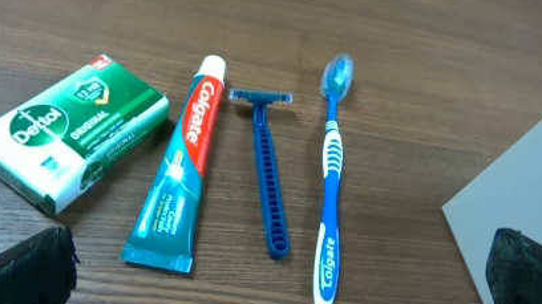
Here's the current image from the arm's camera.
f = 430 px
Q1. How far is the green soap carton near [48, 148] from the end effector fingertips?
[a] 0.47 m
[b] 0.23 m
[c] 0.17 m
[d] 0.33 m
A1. c

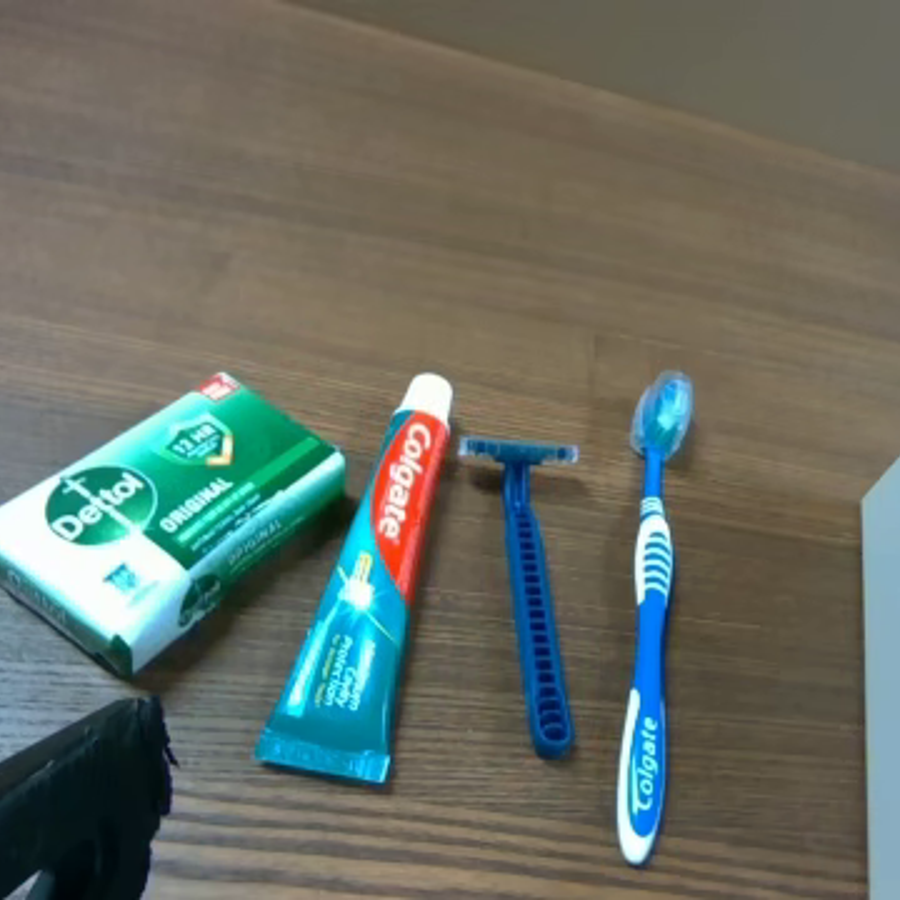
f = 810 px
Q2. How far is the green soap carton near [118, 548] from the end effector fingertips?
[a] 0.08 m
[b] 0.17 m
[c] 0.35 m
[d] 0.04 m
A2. b

